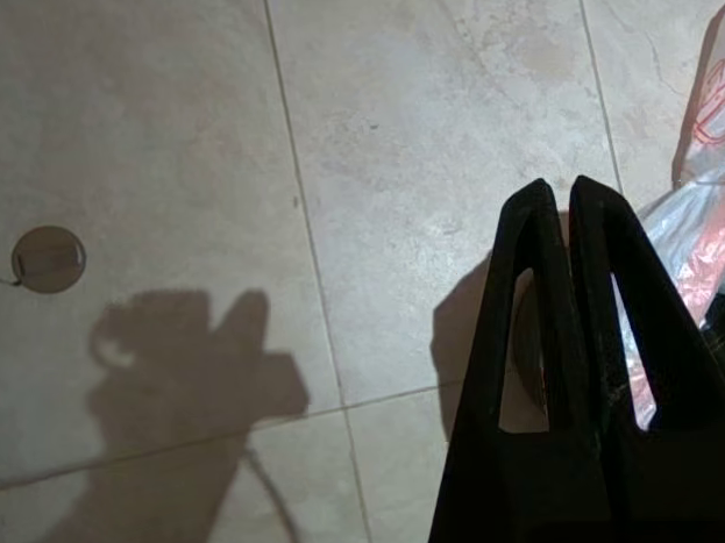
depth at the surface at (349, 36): 0.752 meters
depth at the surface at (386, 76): 0.750 meters
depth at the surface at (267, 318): 0.724 meters
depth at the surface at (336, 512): 0.709 meters
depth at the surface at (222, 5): 0.748 meters
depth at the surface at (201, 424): 0.713 meters
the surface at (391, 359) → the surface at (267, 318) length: 0.121 meters
